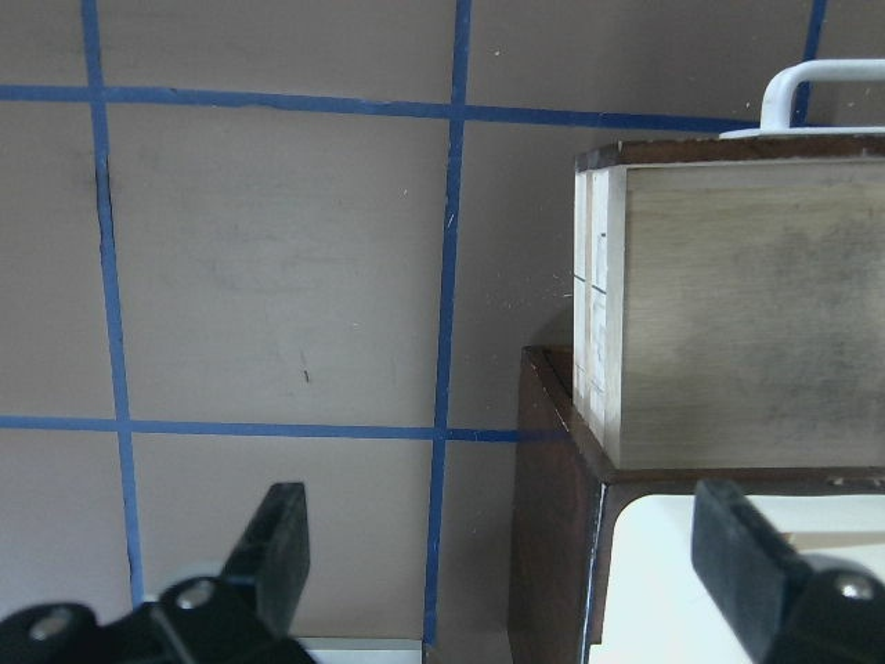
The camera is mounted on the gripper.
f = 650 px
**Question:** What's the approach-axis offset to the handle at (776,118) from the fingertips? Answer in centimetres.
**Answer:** 16 cm.

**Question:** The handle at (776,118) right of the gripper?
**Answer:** Yes.

